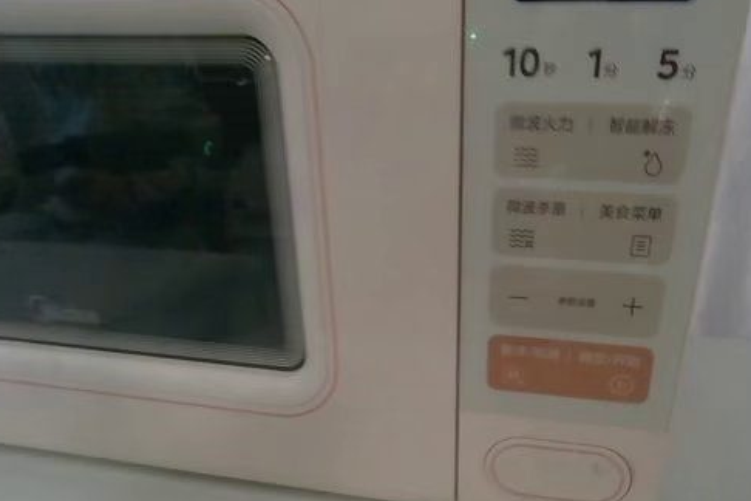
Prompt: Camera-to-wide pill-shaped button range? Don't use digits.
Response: two hundred forty-one millimetres

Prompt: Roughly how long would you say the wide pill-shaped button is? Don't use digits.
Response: fifty-seven millimetres

